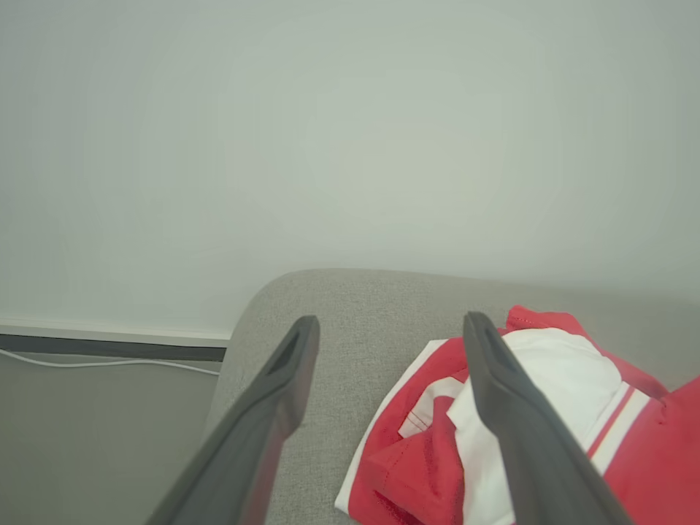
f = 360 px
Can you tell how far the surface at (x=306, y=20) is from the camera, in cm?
44.8
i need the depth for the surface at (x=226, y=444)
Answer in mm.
67
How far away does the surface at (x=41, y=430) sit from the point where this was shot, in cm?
59.5
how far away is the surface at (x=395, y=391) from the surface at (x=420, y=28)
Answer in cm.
43.3
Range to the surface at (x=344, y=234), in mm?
623
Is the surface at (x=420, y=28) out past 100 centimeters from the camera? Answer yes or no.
No
